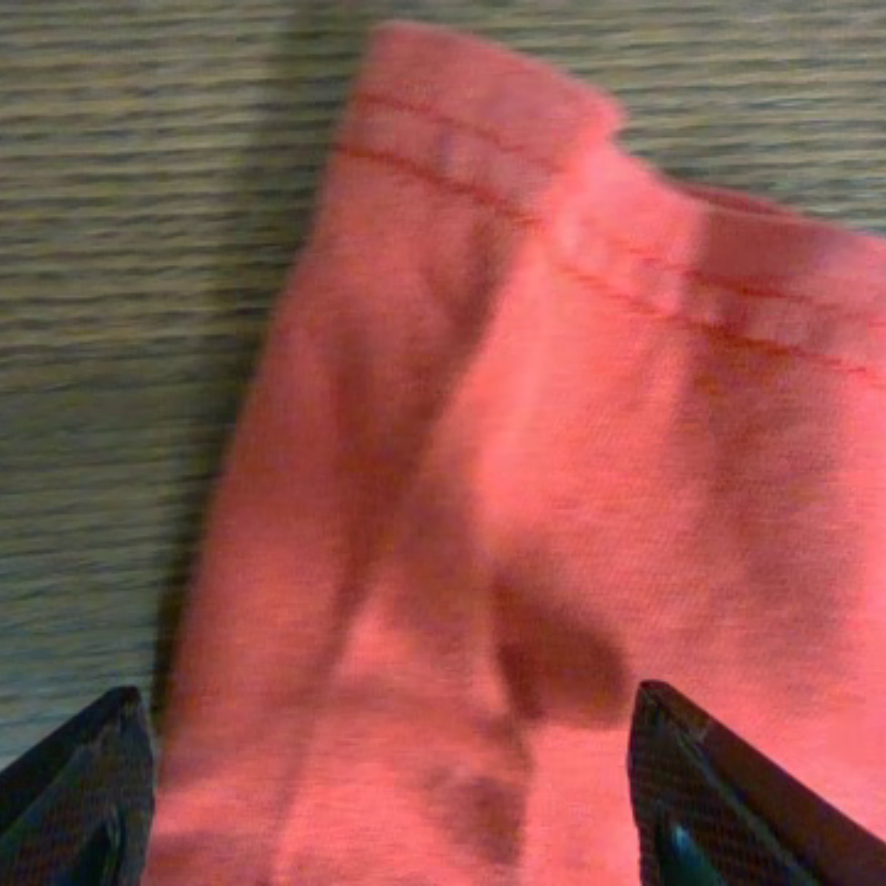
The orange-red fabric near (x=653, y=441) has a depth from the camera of 4 in.
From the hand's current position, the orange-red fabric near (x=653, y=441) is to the right.
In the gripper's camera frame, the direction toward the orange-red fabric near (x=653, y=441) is up.
